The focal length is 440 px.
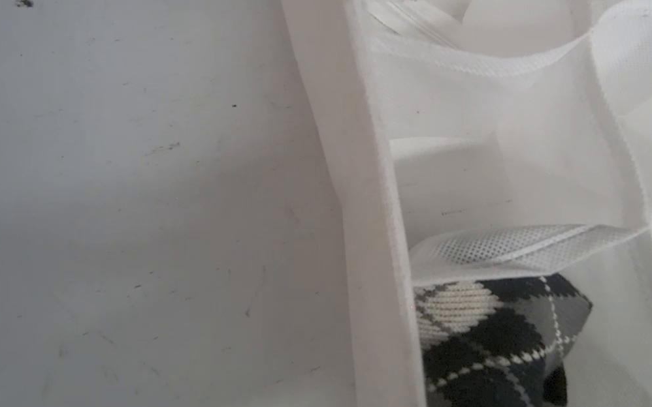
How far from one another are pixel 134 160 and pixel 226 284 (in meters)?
0.064

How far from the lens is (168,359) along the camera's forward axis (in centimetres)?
18.8

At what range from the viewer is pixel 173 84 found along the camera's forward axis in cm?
21.7

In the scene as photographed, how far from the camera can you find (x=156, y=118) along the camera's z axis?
21.3 centimetres

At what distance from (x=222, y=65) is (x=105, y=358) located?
0.125 m

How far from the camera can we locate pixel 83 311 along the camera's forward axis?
0.193 metres

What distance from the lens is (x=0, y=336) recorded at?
192 mm

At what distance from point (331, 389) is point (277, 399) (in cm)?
2.1

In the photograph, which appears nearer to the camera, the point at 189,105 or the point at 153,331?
the point at 153,331

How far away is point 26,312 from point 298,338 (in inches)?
3.98

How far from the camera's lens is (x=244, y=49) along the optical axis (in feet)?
0.729

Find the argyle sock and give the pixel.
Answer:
(499, 384)

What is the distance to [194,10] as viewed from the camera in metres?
0.227

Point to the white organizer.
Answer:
(368,146)

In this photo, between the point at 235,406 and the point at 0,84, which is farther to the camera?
the point at 0,84

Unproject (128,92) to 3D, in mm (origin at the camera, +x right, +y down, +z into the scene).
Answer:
(-83, -45, 216)

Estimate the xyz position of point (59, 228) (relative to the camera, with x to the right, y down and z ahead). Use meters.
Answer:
(-0.102, 0.009, 0.202)

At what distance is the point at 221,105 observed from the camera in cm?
21.5
